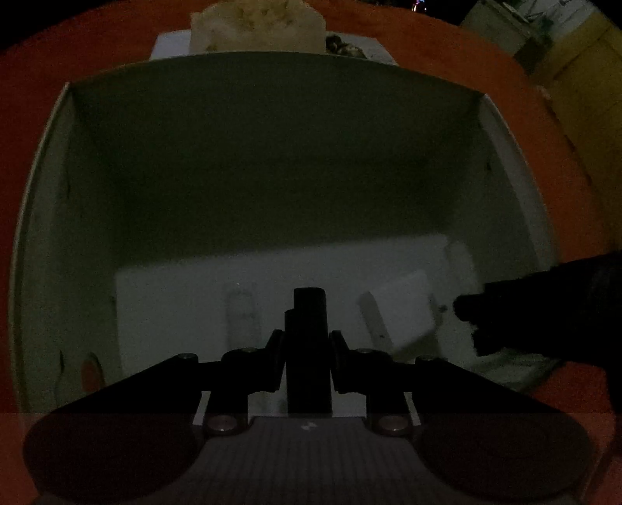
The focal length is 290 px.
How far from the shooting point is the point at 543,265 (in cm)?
18.6

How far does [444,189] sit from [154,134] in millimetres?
293

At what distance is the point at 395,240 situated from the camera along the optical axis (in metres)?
0.28

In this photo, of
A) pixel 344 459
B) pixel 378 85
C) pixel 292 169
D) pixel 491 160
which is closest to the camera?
pixel 344 459

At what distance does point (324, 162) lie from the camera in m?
0.28

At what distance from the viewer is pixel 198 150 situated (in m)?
0.22

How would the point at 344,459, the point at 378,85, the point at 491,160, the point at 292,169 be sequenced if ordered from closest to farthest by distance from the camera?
the point at 344,459, the point at 378,85, the point at 491,160, the point at 292,169

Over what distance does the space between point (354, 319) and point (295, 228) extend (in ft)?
0.32

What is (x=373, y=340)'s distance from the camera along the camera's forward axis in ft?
0.83

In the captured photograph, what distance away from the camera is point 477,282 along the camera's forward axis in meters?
0.27

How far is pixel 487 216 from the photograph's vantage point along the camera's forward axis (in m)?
0.24

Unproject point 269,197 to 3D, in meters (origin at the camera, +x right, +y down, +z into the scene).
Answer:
(-0.033, -0.067, 0.270)

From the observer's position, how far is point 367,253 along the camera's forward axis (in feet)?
0.89

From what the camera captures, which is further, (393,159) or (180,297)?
(393,159)

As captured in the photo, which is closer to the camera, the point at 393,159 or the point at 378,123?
the point at 378,123

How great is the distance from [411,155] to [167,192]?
10.20 inches

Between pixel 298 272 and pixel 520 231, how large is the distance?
207mm

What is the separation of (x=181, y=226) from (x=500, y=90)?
707 mm

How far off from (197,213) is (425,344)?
0.25 meters

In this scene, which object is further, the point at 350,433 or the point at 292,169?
the point at 292,169

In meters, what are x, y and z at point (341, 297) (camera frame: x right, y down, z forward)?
(0.032, 0.026, 0.255)

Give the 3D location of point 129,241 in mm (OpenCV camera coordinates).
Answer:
(-162, -25, 233)

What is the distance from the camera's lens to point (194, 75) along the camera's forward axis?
14.7 centimetres
